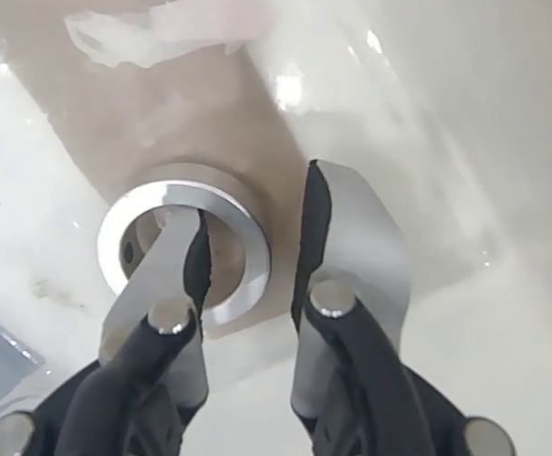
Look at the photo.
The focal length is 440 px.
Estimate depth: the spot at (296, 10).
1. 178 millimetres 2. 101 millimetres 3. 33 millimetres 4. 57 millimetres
2. 101 millimetres

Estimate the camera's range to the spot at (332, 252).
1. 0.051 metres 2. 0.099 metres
2. 0.099 metres

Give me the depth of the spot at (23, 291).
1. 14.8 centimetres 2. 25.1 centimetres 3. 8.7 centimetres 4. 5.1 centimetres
1. 14.8 centimetres

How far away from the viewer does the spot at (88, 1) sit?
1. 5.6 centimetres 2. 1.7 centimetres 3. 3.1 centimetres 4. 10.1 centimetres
4. 10.1 centimetres

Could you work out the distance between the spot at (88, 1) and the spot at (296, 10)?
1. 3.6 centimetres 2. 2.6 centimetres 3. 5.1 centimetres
3. 5.1 centimetres

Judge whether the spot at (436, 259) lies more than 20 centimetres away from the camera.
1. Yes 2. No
2. No

